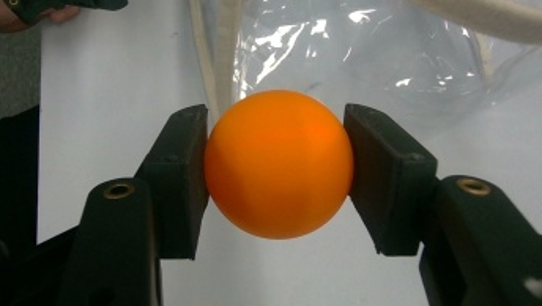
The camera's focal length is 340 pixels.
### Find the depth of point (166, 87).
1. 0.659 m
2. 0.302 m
2

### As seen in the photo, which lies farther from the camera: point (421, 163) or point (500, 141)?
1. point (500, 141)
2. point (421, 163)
1

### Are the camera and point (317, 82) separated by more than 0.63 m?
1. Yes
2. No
2

